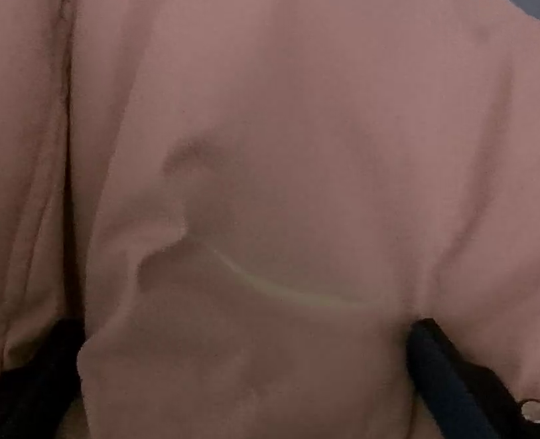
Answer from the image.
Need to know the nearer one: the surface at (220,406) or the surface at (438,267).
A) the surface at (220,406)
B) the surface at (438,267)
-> A
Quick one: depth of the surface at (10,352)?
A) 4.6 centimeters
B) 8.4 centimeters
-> B
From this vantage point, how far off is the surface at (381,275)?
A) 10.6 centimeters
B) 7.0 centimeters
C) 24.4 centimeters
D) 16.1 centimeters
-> A
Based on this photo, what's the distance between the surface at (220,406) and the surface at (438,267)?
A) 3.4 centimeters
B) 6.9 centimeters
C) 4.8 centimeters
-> B
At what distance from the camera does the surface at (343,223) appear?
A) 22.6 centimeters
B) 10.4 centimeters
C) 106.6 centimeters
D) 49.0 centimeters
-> B
